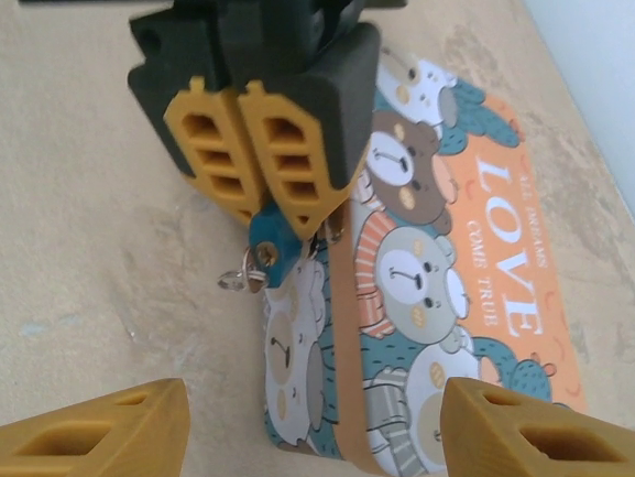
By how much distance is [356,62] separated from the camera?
0.349ft

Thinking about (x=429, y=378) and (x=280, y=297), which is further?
(x=280, y=297)

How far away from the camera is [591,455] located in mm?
68

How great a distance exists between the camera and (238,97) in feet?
0.364

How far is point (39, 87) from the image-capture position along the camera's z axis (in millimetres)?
185

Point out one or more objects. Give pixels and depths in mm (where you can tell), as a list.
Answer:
- small blue padlock (274, 237): 136 mm
- LOVE tin (446, 278): 169 mm
- bench (62, 201): 176 mm
- small silvery ring (236, 275)

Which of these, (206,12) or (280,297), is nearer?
(206,12)

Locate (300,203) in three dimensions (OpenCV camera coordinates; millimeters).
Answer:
(-5, -11, 133)

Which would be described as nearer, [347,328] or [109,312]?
[347,328]

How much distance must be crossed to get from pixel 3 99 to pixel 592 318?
41.8cm

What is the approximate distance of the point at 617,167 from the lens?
0.501 m

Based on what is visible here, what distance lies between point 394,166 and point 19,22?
0.579 feet

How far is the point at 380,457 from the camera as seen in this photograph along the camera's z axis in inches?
5.14

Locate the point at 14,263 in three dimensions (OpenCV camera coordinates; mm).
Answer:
(-114, 10, 160)

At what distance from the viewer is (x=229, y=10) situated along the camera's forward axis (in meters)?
0.088

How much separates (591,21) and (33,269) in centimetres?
62.8

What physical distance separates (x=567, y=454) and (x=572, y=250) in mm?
350

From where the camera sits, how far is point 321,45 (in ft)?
0.331
